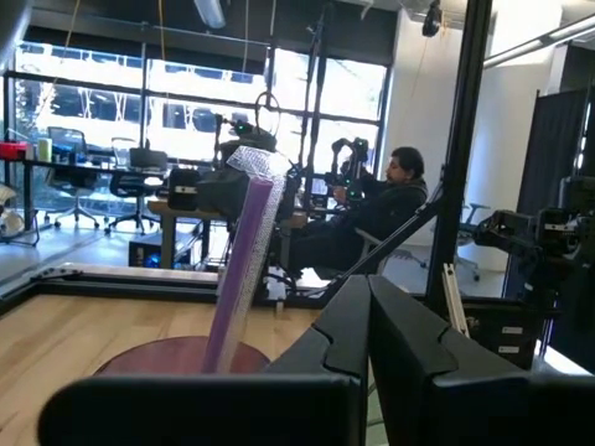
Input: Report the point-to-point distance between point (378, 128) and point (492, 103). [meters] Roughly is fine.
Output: 1.1 m
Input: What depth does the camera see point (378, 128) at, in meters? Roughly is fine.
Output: 4.2 m
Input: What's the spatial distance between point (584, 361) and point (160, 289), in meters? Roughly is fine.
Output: 2.5 m
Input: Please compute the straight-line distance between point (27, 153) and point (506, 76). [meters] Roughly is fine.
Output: 4.7 m
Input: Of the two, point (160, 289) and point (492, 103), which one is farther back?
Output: Point (492, 103)
